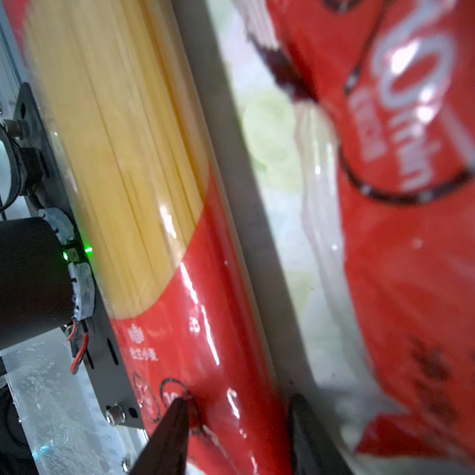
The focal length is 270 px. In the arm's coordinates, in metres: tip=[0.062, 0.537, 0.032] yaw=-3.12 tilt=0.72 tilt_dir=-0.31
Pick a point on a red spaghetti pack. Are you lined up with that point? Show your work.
Red spaghetti pack: at (207, 337)
Going straight down, the gripper lands at: (229, 410)
Gap right in the image ≈ 0.000 m
Gap up in the image ≈ 0.031 m
Image right, in the arm's axes = (cos(yaw), sin(yaw)) = (cos(-3.12), sin(-3.12)) = (-1.000, -0.022)
Image up, in the arm's axes = (-sin(yaw), cos(yaw)) = (0.022, -1.000)
Move = gap right × image right + gap up × image up = 0.000 × (-1.000, -0.022) + 0.031 × (0.022, -1.000) = (0.001, -0.031) m
New position = tip + move = (0.062, 0.537) + (0.001, -0.031) = (0.063, 0.506) m
Length of the move = √(0.001² + (-0.031)²) = 0.031 m
Lined up (within 0.02 m)? 0.031 ≥ 0.02, so no
